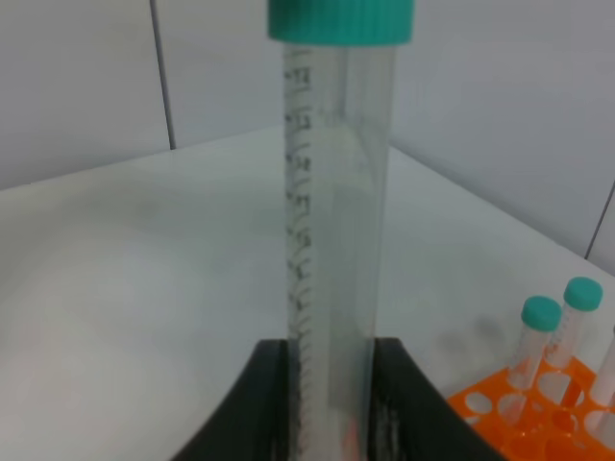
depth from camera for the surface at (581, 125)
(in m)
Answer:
~0.537 metres
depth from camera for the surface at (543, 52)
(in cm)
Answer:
~54.6 centimetres
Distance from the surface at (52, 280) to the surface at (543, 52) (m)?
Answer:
~0.491 metres
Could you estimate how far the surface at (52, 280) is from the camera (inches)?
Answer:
~20.0 inches
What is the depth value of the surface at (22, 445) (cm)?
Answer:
~37.6 centimetres
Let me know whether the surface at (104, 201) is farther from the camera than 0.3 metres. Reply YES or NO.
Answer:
YES
